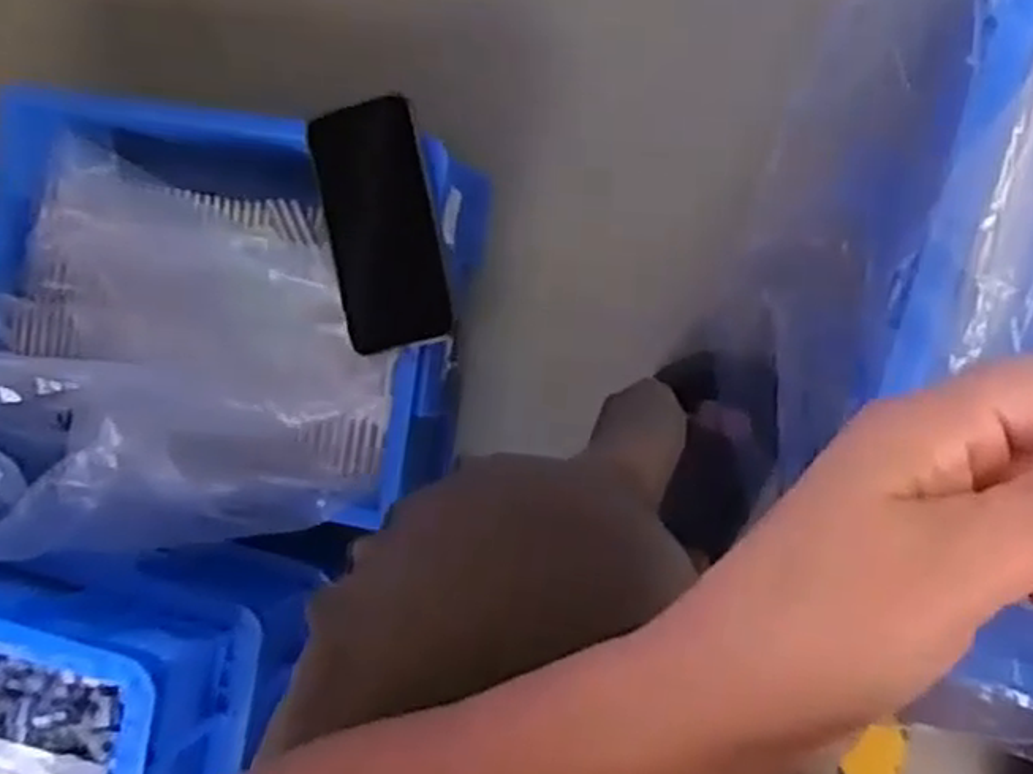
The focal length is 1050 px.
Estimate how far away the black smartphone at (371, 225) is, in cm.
69.3
